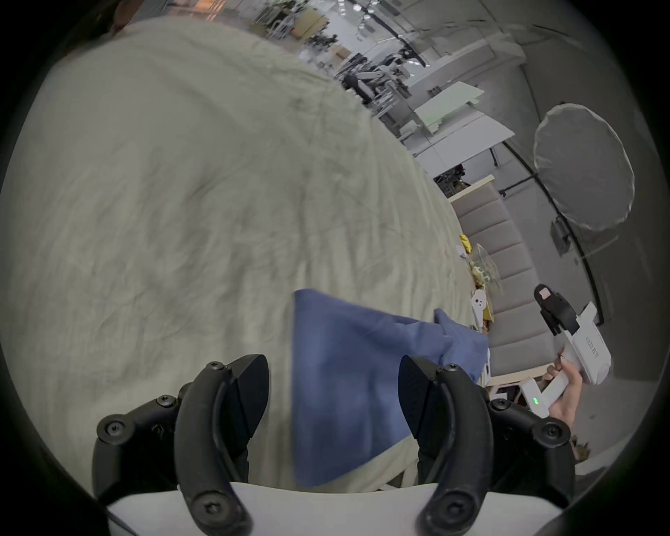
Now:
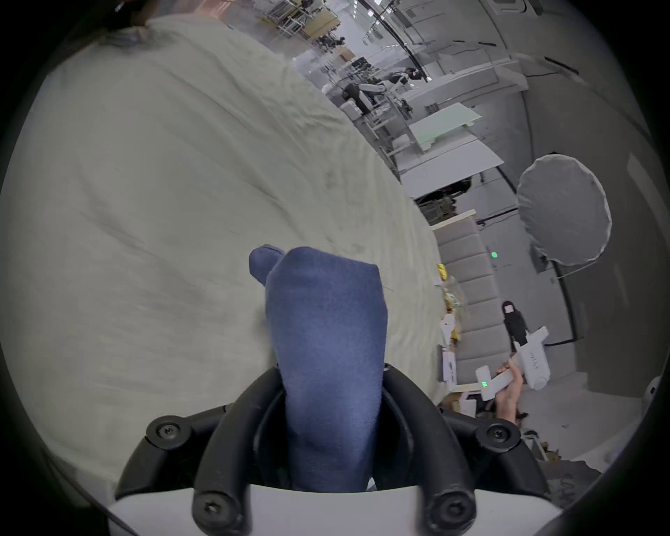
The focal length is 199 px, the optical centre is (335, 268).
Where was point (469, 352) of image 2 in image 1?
[502, 336]
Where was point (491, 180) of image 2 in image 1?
[504, 163]
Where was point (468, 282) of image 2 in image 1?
[497, 254]
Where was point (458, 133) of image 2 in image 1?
[464, 111]
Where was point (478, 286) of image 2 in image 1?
[508, 257]
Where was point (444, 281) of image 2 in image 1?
[469, 254]
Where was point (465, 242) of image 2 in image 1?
[487, 210]
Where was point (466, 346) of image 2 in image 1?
[499, 329]
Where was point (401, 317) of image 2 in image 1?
[420, 276]
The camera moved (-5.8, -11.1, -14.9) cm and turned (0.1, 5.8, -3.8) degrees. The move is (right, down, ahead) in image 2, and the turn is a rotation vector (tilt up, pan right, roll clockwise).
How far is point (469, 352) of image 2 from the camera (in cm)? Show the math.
In image 1: (502, 336)
Lens distortion: too large to triangulate
Depth ≈ 91.9 cm
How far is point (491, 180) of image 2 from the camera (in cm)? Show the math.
In image 1: (504, 163)
Lens distortion: too large to triangulate
Depth ≈ 629.9 cm
